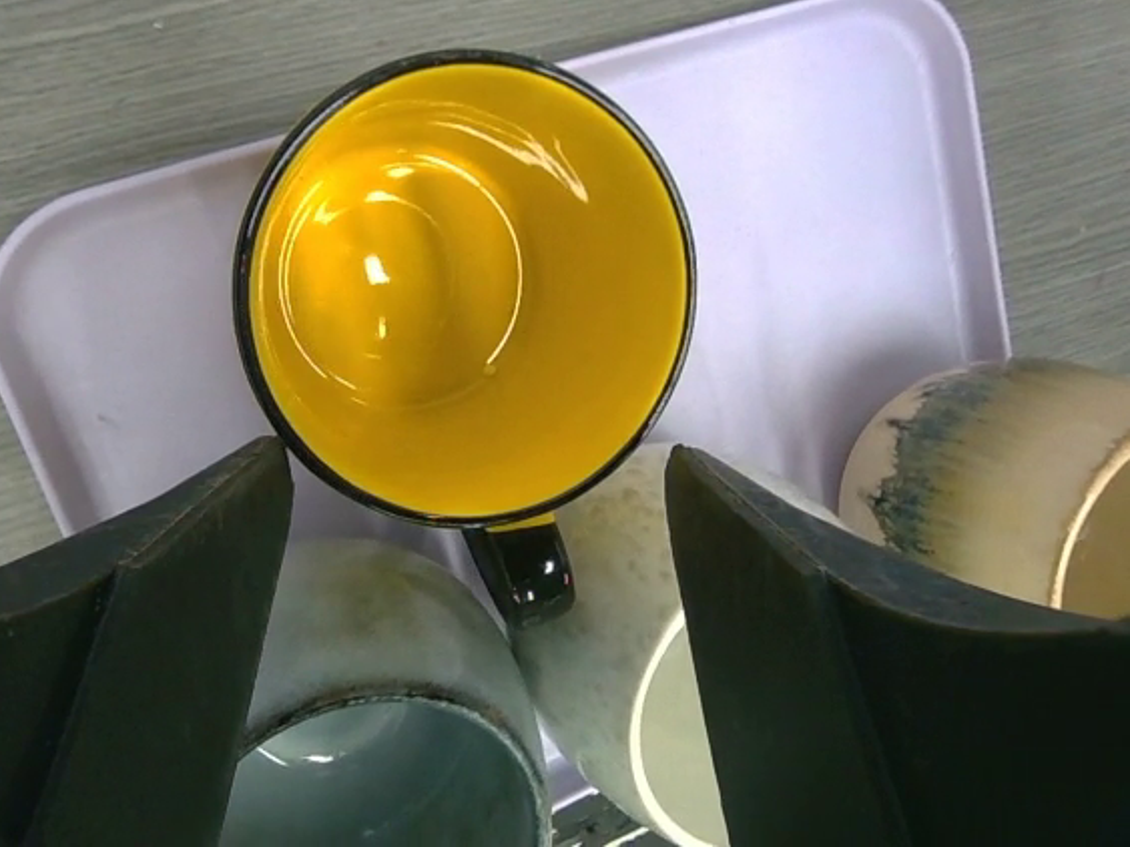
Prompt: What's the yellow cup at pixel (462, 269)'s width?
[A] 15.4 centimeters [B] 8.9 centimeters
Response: [B] 8.9 centimeters

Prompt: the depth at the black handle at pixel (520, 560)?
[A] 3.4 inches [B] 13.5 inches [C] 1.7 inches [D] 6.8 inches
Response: [D] 6.8 inches

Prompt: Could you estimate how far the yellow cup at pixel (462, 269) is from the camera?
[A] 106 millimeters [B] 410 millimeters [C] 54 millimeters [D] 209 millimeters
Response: [D] 209 millimeters

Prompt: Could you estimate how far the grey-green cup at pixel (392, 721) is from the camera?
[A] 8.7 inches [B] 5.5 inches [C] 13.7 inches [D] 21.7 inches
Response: [A] 8.7 inches

